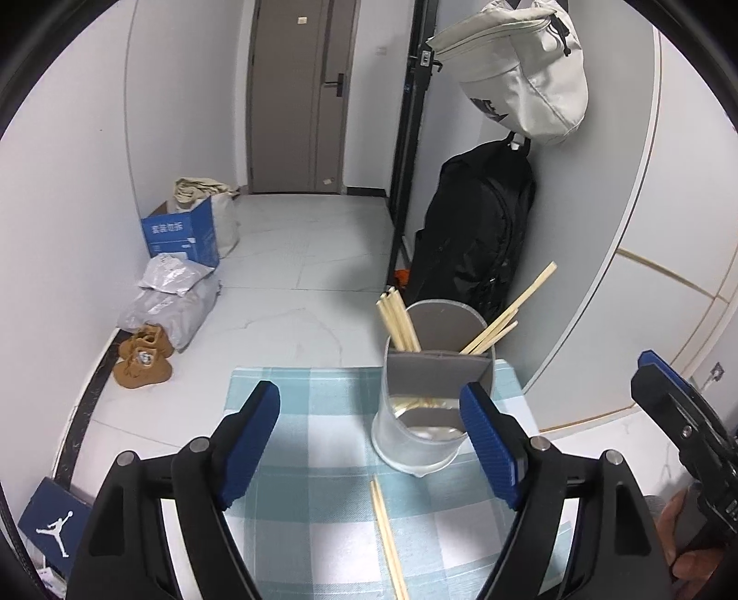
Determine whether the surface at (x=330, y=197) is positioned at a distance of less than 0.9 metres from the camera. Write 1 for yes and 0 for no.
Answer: 0
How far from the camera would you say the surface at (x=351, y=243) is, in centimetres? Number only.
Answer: 164.6
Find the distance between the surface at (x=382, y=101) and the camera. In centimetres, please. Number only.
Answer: 183.6
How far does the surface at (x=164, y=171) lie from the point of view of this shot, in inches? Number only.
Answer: 41.0
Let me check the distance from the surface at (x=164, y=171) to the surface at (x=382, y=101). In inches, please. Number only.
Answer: 67.9
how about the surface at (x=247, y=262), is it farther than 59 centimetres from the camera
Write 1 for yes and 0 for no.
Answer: 1
